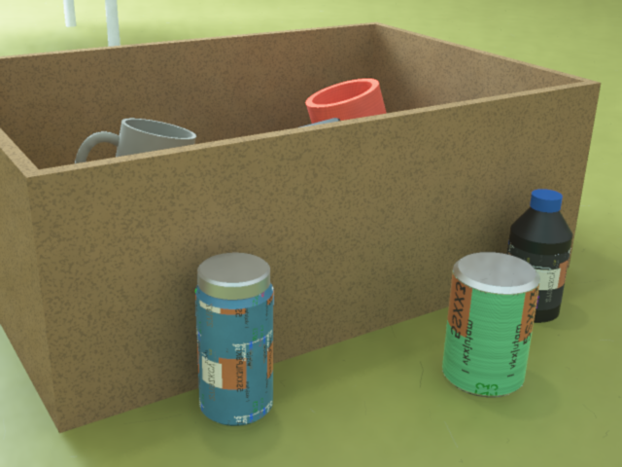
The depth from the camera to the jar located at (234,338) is 0.63 m.
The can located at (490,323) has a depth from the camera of 0.68 m.
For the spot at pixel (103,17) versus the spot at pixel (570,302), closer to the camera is the spot at pixel (570,302).
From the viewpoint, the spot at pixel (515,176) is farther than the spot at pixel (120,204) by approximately 0.23 m.
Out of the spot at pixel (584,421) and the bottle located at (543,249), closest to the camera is the spot at pixel (584,421).
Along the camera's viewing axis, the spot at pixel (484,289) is 0.67 m out.
